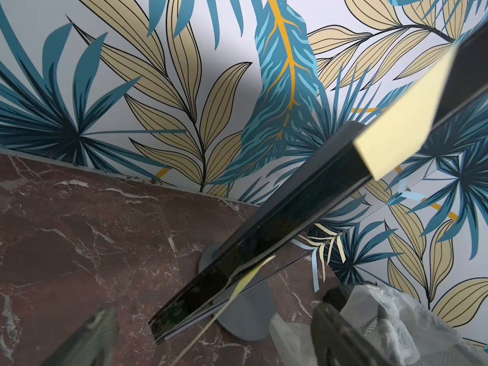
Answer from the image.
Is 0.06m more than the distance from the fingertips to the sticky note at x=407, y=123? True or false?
False
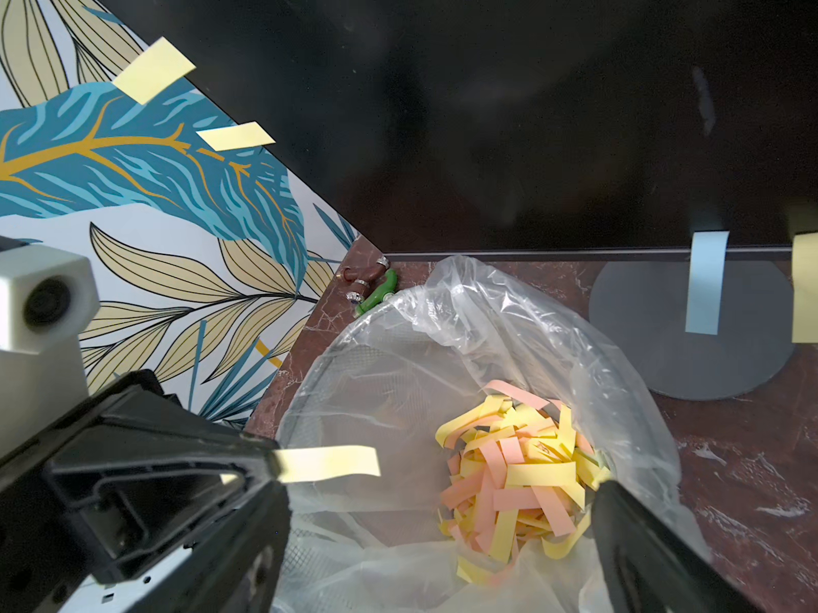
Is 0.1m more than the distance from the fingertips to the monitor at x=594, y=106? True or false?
False
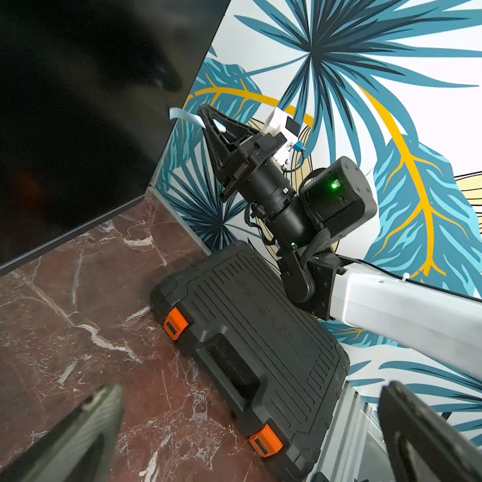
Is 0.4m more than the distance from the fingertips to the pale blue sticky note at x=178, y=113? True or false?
True
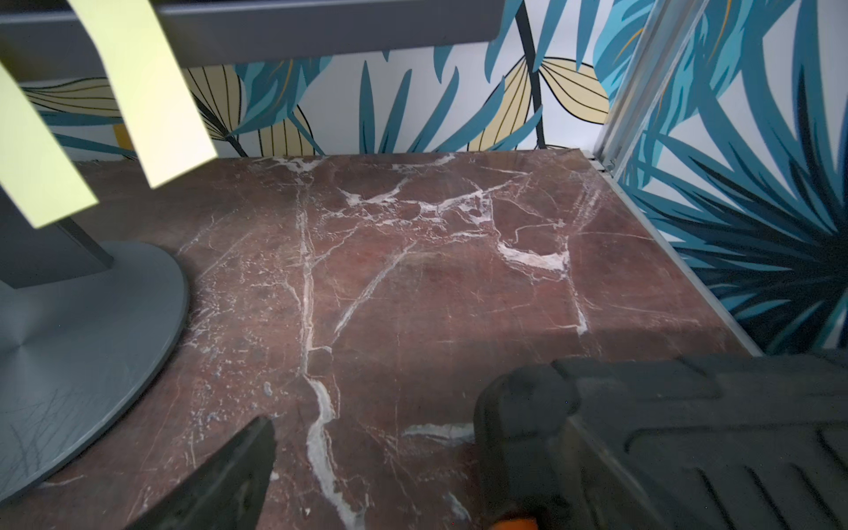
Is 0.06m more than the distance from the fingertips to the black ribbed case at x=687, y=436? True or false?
False
